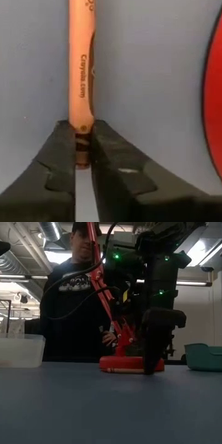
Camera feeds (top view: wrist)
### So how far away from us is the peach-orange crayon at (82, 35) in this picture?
Close to 9.3 cm.

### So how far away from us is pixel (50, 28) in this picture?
Close to 9.7 cm.

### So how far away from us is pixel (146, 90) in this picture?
Close to 11.0 cm.

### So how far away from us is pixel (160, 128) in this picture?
Close to 11.5 cm.

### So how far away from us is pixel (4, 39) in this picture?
Close to 9.5 cm.

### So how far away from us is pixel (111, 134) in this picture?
Close to 9.5 cm.

